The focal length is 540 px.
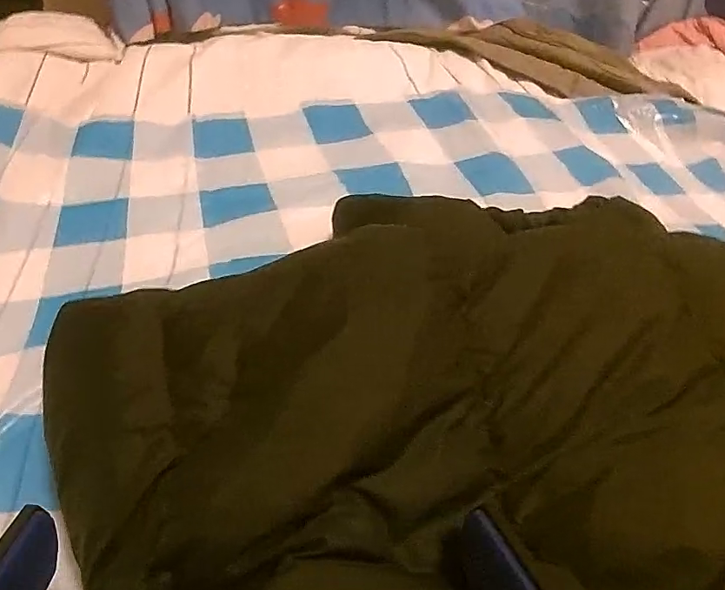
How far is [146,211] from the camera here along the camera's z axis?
0.367m

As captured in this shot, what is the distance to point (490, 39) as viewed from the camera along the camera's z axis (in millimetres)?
728

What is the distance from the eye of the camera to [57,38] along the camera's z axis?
53.3 cm

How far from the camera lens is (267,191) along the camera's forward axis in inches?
15.62

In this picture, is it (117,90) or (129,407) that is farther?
(117,90)

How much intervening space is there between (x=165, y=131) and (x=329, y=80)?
190 mm

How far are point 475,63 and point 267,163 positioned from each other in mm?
341

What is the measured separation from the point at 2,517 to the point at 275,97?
0.460 metres

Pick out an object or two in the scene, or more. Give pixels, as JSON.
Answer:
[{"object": "dark olive puffer jacket", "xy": [477, 424]}]

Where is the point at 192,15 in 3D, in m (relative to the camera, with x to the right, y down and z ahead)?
(-0.244, -0.452, 0.744)

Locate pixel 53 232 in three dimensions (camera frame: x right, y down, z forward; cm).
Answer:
(-21.4, -4.9, 33.4)

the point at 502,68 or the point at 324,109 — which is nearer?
the point at 324,109

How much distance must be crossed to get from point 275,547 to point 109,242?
11.15 inches

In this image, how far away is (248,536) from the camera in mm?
109

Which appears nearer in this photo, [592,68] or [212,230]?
[212,230]

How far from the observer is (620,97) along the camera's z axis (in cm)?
60.4

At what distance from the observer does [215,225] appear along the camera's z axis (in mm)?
355

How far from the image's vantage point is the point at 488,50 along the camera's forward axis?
2.116 ft
